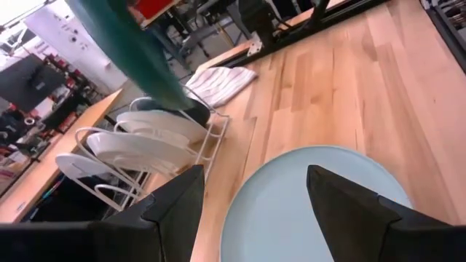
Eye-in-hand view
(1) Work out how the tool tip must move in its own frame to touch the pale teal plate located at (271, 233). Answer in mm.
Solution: 44 millimetres to the right, 210 millimetres down and 189 millimetres forward.
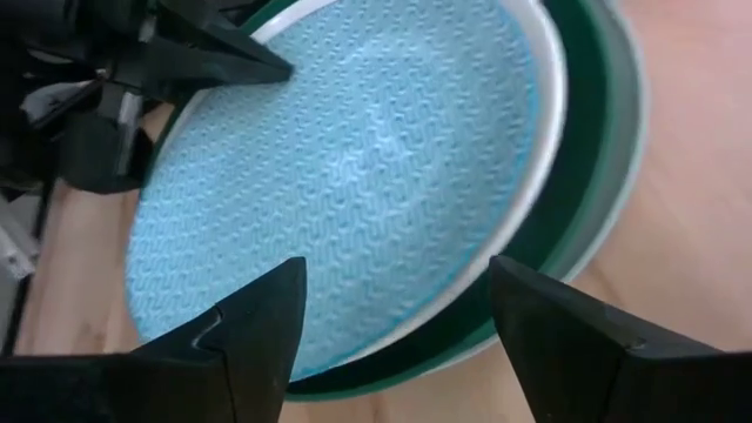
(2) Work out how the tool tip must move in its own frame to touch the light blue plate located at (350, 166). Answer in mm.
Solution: 22 millimetres to the left, 9 millimetres up and 89 millimetres forward.
